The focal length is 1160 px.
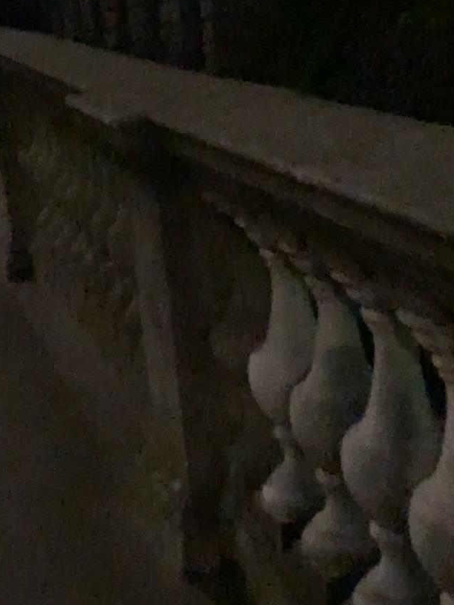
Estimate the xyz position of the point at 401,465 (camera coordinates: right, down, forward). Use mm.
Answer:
(260, 241, 1696)

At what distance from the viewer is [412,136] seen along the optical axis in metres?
1.64

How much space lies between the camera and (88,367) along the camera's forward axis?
4115 millimetres

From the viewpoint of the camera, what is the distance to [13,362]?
4348mm

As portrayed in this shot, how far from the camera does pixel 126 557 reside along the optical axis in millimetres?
2821

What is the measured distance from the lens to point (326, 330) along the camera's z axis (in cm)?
209

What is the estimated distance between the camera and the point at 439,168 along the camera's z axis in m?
1.41

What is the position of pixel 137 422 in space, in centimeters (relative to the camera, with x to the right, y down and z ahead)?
(-28, 38, 363)

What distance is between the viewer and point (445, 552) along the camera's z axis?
159 centimetres

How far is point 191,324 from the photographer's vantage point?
8.44ft

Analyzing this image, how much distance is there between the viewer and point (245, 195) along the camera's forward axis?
6.84ft
